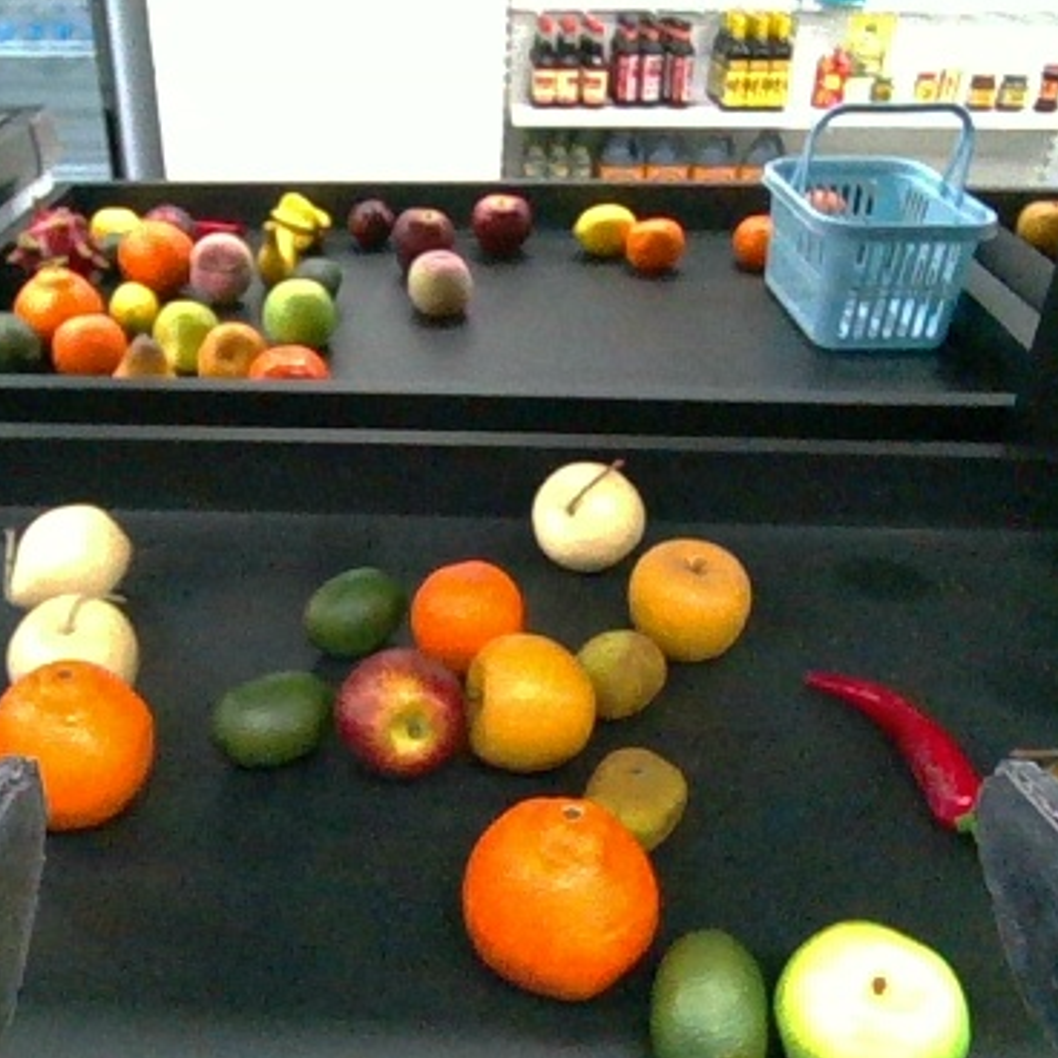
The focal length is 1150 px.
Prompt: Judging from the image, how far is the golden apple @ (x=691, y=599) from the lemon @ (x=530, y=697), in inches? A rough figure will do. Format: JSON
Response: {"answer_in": 6}

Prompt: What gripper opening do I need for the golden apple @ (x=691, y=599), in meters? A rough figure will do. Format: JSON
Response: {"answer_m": 0.08}

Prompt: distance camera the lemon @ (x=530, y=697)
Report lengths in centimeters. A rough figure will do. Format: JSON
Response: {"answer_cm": 69}

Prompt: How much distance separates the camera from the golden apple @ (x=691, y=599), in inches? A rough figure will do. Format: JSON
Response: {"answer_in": 31}

